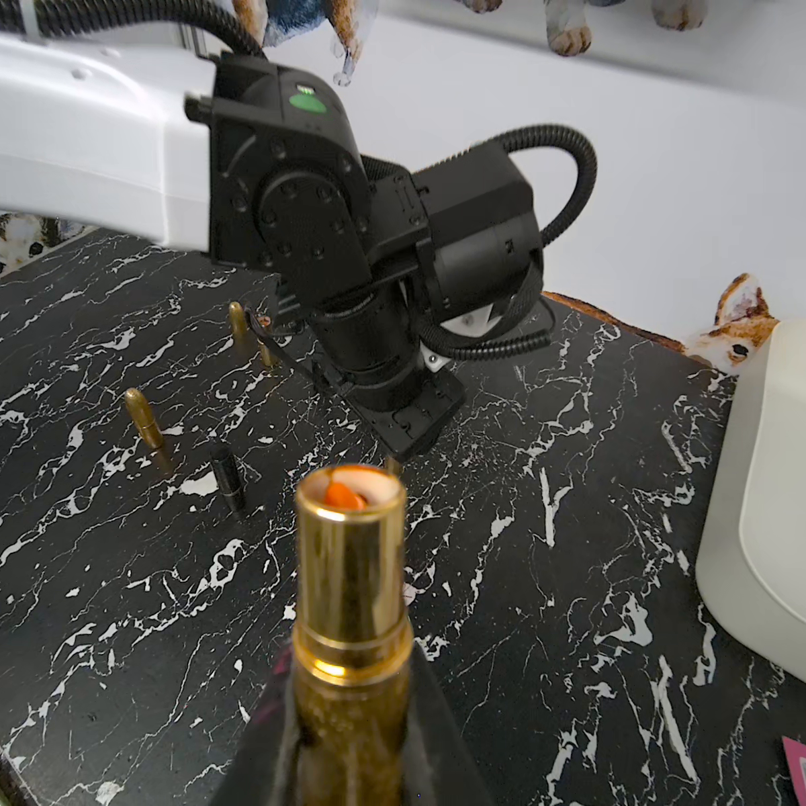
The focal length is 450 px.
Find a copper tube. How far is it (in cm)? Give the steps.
Pixel: (352, 633)
Edges: (293, 635), (412, 635)
Size in the image = 412 - 293 = 119 px
True size ≈ 1.7 cm
Depth = focal length · true size / size in the image = 450 · 1.7 / 119 = 6.4 cm
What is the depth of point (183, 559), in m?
0.39
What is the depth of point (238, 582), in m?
0.38
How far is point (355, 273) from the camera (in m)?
0.19
